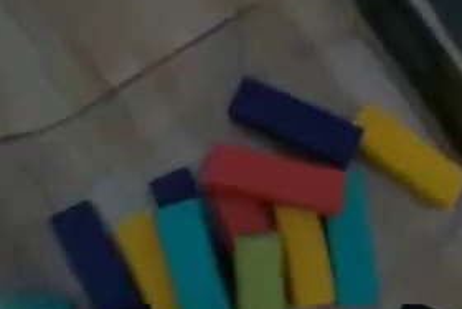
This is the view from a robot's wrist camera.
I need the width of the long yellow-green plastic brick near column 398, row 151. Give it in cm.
2.4 centimeters
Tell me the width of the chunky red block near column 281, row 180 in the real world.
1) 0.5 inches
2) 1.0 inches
2) 1.0 inches
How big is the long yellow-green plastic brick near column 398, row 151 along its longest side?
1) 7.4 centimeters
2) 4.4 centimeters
1) 7.4 centimeters
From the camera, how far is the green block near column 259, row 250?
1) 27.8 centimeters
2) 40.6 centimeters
1) 27.8 centimeters
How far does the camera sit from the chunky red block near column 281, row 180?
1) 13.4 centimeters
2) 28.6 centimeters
2) 28.6 centimeters
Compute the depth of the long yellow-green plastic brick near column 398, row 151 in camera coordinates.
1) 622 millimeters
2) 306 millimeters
2) 306 millimeters
